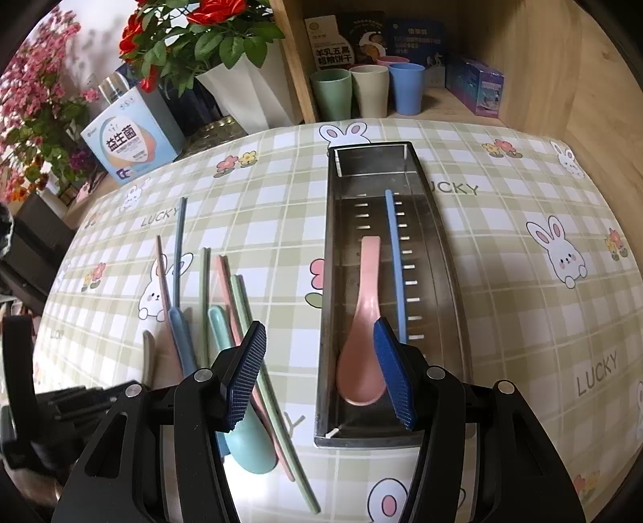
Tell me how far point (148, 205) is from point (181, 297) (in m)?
0.26

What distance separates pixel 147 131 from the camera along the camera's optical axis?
17.06 inches

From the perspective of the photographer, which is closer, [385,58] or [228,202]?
[228,202]

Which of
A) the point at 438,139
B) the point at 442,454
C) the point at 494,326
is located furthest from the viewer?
the point at 438,139

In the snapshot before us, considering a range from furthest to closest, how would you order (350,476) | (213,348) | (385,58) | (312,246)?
(385,58)
(312,246)
(213,348)
(350,476)

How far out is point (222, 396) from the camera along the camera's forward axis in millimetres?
69

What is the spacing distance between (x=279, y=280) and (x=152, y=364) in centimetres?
16.8

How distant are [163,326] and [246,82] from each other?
1.221 feet

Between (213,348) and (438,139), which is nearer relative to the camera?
(213,348)

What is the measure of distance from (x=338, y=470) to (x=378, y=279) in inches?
6.00

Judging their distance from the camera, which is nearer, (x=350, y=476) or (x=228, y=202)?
(x=350, y=476)

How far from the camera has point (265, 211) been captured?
286 mm

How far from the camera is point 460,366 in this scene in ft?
0.42

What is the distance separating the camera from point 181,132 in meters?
0.52

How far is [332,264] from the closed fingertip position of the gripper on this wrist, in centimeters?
6.5

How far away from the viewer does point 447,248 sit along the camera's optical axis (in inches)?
6.65

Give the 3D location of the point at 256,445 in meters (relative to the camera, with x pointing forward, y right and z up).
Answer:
(0.141, -0.044, -0.128)

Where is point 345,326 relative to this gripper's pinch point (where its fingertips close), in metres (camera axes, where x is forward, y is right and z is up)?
(0.060, 0.021, -0.009)

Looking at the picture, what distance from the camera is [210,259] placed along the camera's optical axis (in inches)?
10.39

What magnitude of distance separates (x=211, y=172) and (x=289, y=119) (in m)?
0.17

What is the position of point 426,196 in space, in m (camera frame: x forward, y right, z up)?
(0.200, 0.097, 0.063)

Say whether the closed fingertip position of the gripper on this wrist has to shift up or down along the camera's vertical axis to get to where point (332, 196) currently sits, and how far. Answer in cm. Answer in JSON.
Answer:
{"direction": "up", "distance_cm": 10.1}

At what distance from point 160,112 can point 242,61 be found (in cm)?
31.7

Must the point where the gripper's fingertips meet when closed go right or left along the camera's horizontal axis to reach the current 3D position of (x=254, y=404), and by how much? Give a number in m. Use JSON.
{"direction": "left", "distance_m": 0.050}

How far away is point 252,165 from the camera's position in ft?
1.16

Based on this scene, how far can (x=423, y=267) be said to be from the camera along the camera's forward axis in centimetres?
20.9

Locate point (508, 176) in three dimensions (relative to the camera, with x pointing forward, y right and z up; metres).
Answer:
(0.250, 0.263, 0.125)
